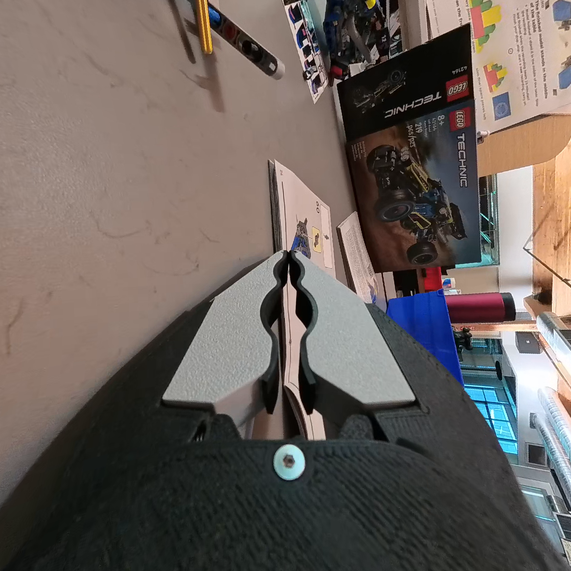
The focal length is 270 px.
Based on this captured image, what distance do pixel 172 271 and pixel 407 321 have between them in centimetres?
45.2

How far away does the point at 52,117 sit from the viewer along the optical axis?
0.07 m

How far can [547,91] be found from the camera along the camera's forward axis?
36.4 cm

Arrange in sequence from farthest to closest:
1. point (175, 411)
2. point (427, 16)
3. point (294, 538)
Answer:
point (427, 16), point (175, 411), point (294, 538)

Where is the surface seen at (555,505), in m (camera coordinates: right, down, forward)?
(4.979, 4.031, 4.988)

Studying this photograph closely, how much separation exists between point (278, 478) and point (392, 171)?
36.3cm

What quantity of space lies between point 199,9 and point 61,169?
0.300ft

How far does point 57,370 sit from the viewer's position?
0.07 meters

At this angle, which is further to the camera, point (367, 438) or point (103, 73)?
point (103, 73)

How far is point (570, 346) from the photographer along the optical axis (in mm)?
4123

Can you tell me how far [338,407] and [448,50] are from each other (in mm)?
374

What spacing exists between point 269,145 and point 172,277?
11.6cm

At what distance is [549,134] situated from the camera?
0.38 metres

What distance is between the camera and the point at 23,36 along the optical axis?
0.06 metres

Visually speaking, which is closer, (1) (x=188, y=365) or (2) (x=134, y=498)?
(2) (x=134, y=498)

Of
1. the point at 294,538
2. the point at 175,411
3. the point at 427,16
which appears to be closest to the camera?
the point at 294,538

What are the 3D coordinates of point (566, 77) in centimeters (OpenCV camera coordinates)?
(39.6, -29.4, 36.0)

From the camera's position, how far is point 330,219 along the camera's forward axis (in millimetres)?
252

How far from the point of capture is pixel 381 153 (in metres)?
0.33

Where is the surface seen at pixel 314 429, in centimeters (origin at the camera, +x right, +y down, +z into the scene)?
(1.7, 8.3, 15.7)

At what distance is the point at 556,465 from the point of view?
501.2 centimetres

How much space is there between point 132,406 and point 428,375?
0.243ft
